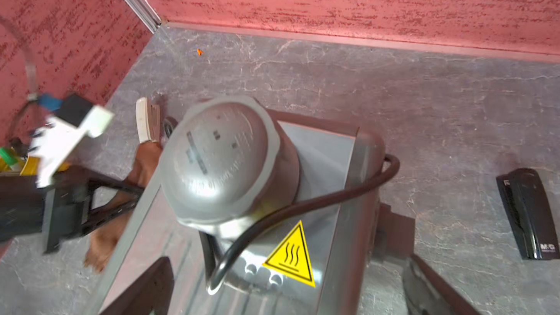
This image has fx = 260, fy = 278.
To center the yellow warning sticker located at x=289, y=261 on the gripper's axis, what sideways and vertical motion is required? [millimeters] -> The gripper should go 3 millimeters right and 44 millimeters down.
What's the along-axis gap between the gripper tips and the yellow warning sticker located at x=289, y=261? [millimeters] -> The yellow warning sticker located at x=289, y=261: 39 millimeters.
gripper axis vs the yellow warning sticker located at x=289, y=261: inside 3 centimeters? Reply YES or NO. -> NO
